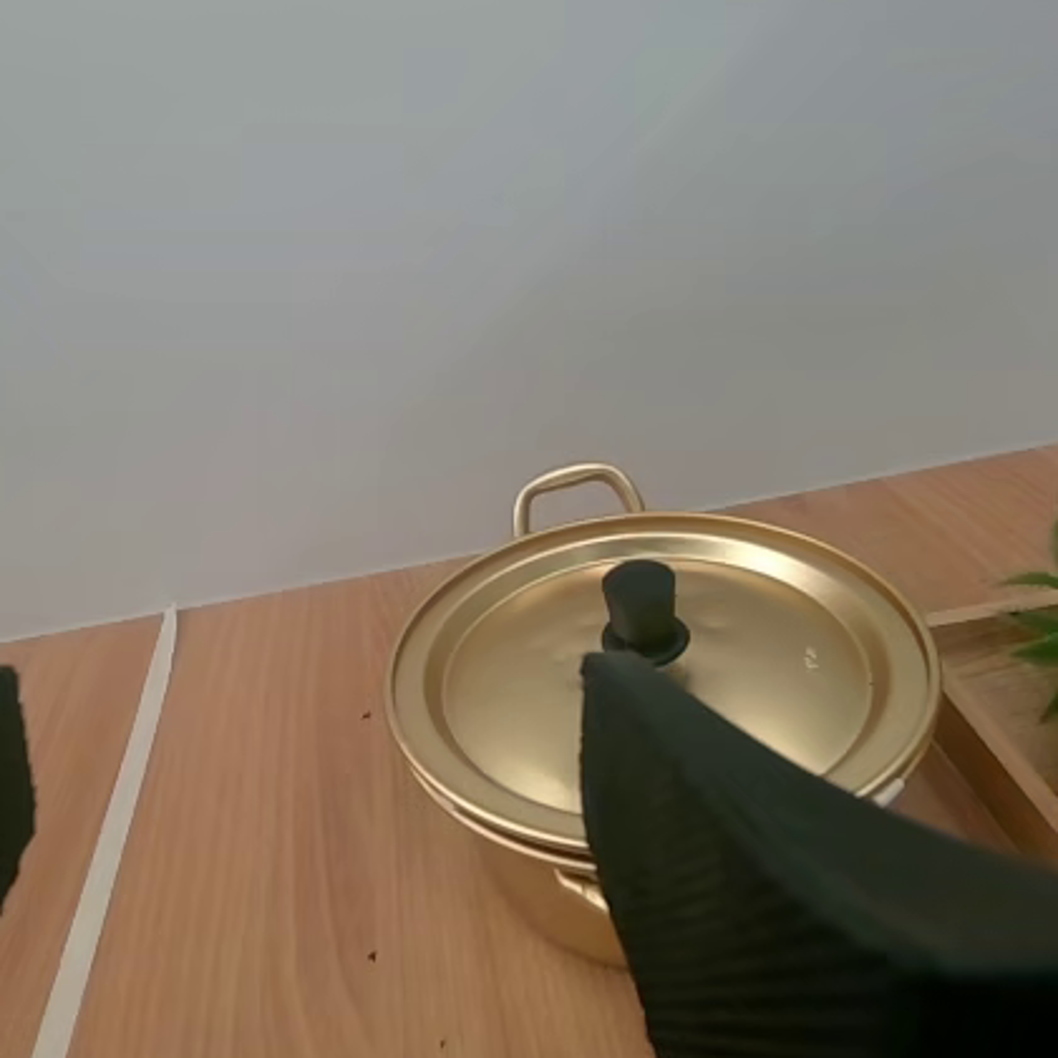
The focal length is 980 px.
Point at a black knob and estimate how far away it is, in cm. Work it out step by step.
Location: (636, 605)
Edges: (608, 615), (676, 615)
Span in the image = 676 - 608 = 68 px
Real span: about 2.1 cm
Depth = focal length * real span / span in the image = 980 * 2.1 / 68 = 30.3 cm
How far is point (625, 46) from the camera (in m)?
0.418
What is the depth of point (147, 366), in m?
0.474
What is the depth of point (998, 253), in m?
0.470
